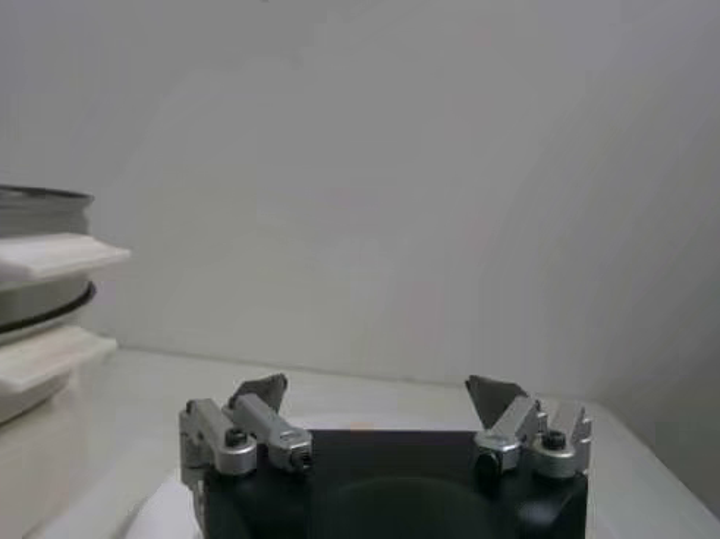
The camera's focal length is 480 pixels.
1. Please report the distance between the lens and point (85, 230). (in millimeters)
338 mm
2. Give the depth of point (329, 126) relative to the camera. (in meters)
0.593 m
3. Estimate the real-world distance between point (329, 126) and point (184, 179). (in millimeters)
202 mm
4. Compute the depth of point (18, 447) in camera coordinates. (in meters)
0.286 m
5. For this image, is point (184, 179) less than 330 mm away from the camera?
No
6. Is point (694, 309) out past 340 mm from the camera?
Yes
